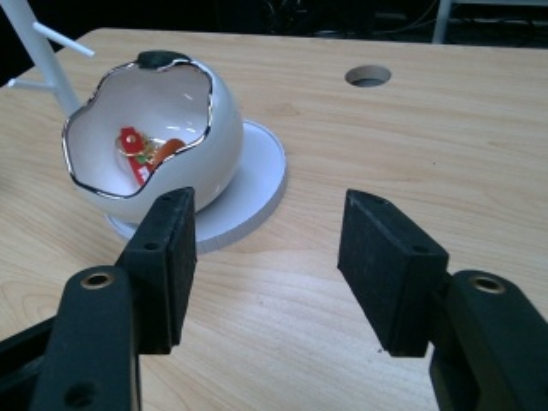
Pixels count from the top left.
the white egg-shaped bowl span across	5 in
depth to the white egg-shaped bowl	12 in
